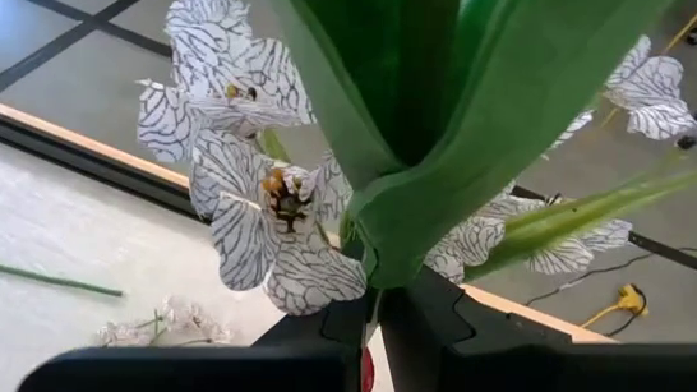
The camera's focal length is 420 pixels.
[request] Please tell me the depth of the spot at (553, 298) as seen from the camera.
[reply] 5 feet.
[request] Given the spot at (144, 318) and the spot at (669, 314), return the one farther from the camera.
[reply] The spot at (669, 314).
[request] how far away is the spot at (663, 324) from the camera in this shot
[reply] 5 feet.
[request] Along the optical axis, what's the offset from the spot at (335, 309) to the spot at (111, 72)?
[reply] 5 feet.
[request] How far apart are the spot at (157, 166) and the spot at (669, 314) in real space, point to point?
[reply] 6 feet.
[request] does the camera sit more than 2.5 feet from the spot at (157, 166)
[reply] Nope.
